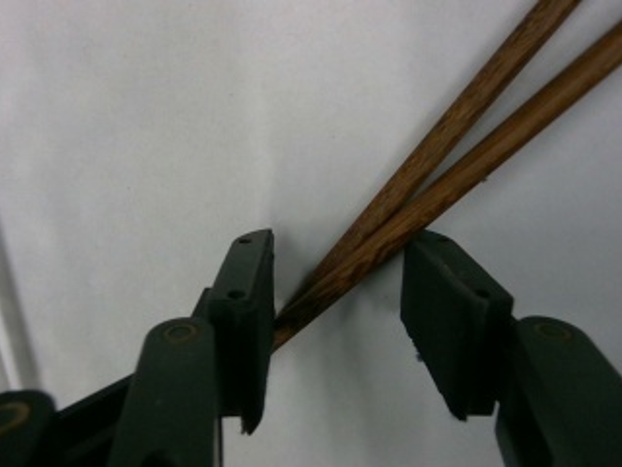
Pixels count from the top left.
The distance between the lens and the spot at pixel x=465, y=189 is 0.101m.
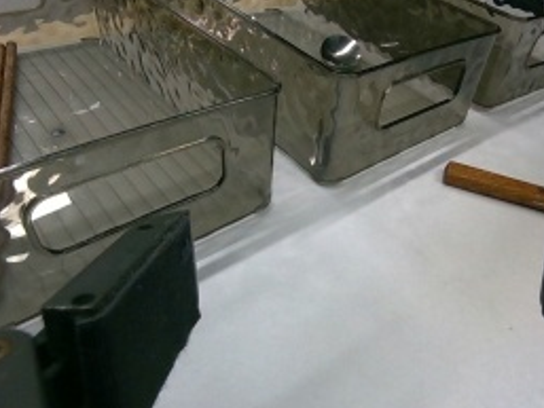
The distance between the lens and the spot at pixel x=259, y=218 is 0.262m.
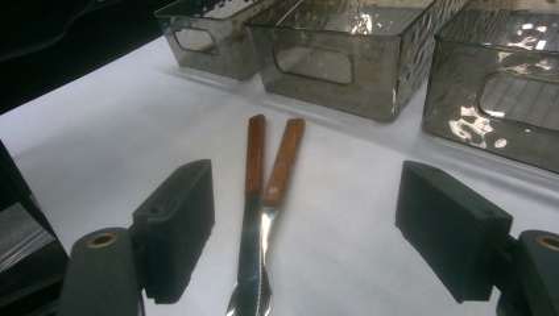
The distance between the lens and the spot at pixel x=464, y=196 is 0.073m.
